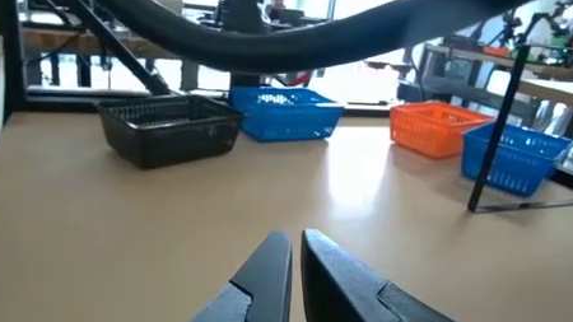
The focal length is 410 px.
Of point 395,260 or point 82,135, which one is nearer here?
point 395,260

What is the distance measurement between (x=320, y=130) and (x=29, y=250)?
449 millimetres

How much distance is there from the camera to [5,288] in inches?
9.97

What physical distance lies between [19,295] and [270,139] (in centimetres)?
41.1

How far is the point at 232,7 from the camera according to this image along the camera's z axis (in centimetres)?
64.1

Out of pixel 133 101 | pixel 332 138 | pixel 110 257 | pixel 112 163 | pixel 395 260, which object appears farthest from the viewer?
pixel 332 138

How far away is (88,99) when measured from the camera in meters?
0.623

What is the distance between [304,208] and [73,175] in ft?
0.801

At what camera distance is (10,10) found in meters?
0.539

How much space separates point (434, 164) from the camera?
24.73 inches

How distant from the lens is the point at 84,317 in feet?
0.795

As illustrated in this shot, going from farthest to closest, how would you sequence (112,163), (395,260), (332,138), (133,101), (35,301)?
(332,138) > (133,101) > (112,163) > (395,260) > (35,301)

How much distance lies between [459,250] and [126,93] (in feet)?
1.801

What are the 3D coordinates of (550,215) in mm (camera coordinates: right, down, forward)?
(318, 67, 507)

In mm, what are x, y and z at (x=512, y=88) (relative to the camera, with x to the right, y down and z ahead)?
(226, -72, 428)

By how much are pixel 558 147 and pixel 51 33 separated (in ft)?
5.086

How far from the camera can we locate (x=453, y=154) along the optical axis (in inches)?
26.75

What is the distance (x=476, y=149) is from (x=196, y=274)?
1.415 ft

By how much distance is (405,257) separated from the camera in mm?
368

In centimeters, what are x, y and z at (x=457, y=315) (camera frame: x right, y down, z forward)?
(12.6, 11.3, 30.2)

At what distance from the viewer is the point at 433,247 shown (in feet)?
1.289

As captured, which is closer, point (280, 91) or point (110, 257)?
point (110, 257)
